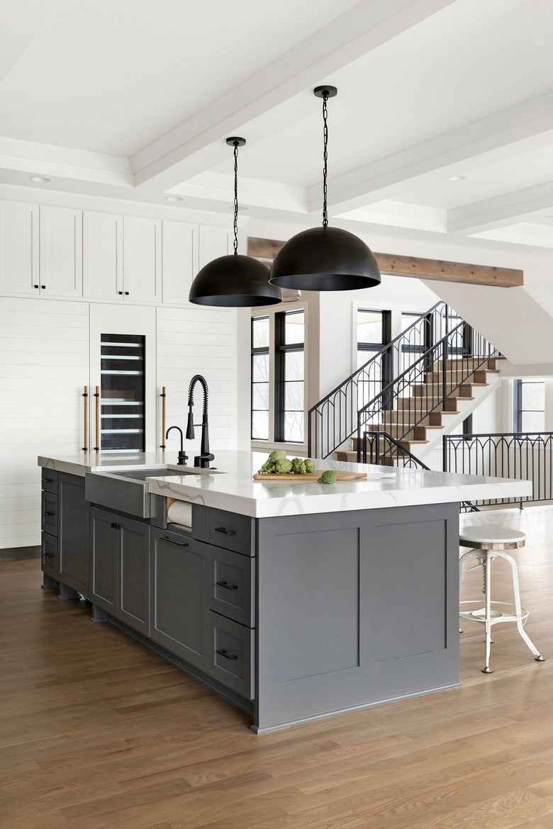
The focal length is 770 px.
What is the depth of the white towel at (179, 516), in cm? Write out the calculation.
Edges: (180, 500), (180, 526)
Real size ≈ 11.5 cm
Size in pixels = 526 − 500 = 26 px
Depth = focal length × real size / size in pixels = 770 × 11.5 / 26 = 340.6 cm
